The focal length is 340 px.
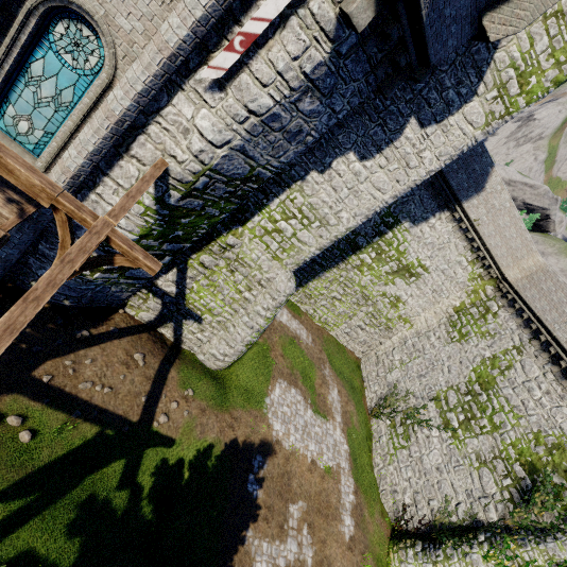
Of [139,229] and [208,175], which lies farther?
[139,229]

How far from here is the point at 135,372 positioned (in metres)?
13.0

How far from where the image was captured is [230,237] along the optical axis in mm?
13545

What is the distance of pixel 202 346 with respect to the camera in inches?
638

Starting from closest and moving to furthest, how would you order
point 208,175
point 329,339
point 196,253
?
point 208,175 < point 196,253 < point 329,339

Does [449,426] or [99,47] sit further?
[449,426]

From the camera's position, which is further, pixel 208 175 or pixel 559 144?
pixel 559 144

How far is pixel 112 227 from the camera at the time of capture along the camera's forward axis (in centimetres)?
624

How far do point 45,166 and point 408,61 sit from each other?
9.60 metres

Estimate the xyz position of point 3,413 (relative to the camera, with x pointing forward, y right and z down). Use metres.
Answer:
(9.31, -7.36, 3.41)

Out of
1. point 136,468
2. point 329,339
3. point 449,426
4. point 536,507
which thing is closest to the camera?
point 136,468

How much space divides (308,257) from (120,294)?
772cm

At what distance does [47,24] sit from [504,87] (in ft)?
41.1

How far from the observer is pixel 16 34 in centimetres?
715

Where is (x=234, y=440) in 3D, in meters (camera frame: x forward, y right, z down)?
(15.23, -2.16, 6.87)

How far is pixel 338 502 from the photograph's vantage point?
18.0m

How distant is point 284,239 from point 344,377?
1504 centimetres

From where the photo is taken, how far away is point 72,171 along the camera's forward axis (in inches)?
333

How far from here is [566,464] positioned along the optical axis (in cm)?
1671

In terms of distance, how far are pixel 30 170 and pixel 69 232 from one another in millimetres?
1127

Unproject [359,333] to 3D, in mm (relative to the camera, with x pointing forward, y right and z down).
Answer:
(28071, 6309, 4146)

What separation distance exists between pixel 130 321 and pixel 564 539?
21299mm

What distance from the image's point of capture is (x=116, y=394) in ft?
39.3
